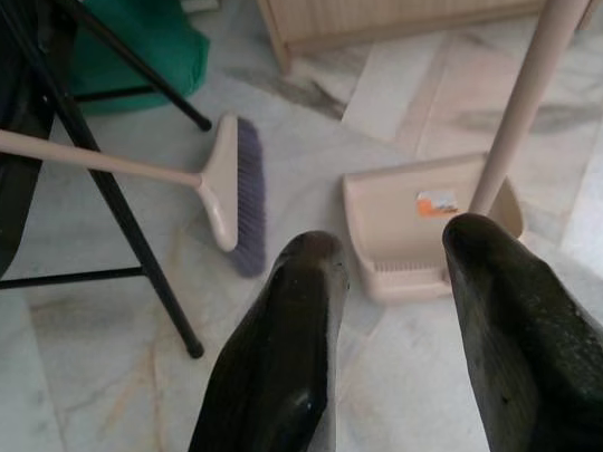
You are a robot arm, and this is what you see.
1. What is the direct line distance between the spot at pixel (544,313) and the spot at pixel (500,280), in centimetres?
1.0
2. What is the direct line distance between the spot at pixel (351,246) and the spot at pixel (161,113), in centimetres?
46.0
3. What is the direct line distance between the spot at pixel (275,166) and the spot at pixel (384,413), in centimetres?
43.6
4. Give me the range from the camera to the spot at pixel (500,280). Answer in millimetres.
70
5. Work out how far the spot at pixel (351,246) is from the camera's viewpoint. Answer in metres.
0.714
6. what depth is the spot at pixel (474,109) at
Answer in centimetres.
76.9
